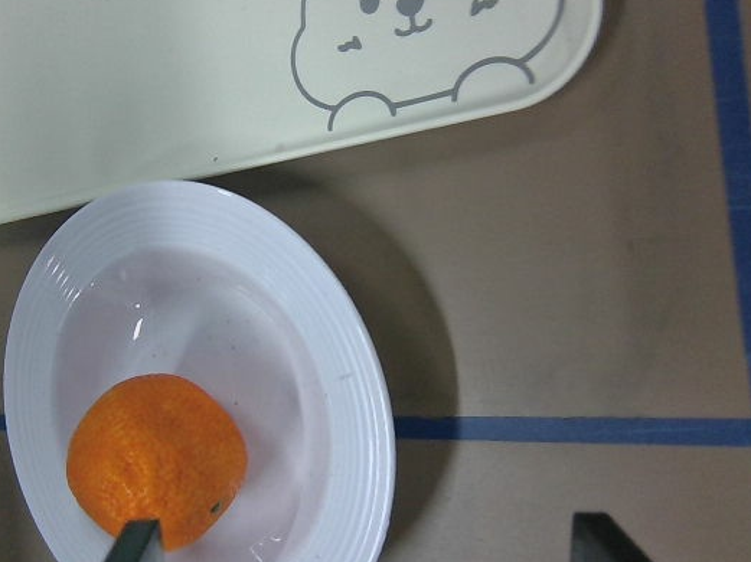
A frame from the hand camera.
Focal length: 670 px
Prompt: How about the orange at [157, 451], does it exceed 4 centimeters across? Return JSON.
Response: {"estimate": true}

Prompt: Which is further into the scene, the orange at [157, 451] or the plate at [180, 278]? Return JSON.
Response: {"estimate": "plate"}

